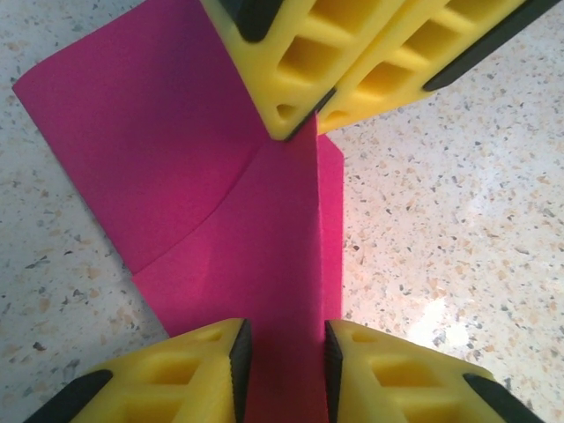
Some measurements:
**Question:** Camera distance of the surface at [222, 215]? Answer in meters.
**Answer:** 0.120 m or so.

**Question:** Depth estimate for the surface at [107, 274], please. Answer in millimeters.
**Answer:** Roughly 113 mm.

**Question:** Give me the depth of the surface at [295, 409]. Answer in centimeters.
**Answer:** Maybe 9.3 cm.

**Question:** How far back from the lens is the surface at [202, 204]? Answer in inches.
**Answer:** About 4.9 in.

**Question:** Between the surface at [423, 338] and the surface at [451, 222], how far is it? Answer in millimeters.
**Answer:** I'd say 50 mm.

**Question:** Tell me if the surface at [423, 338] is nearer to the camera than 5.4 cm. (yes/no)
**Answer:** No

